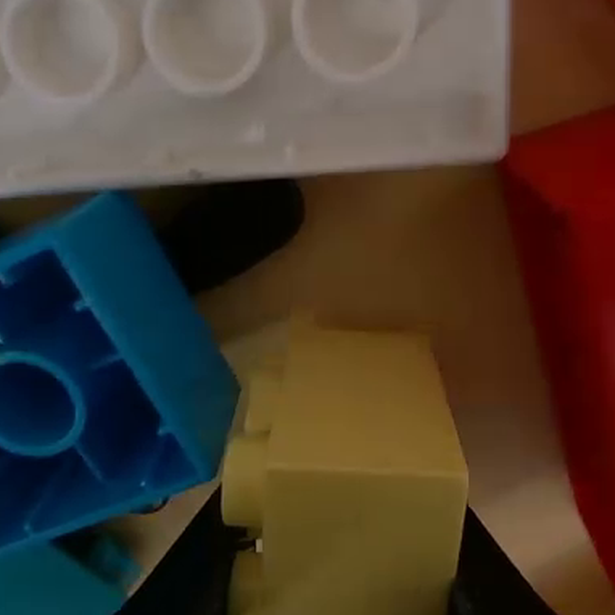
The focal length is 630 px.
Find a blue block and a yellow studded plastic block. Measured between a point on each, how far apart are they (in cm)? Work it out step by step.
Blue block: pixel (50, 383), depth ~ 7.3 cm
Yellow studded plastic block: pixel (343, 464), depth ~ 6.0 cm
Difference in the image plane ~ 3.4 cm
Depth difference = 7.3 - 6.0 = 1.3 cm
Distance = sqrt(difference in the image plane**2 + depth difference**2) = sqrt(3.4**2 + 1.3**2) = 3.6 cm
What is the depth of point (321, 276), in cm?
9.1
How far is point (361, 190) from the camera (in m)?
0.086
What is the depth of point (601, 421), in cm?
6.8
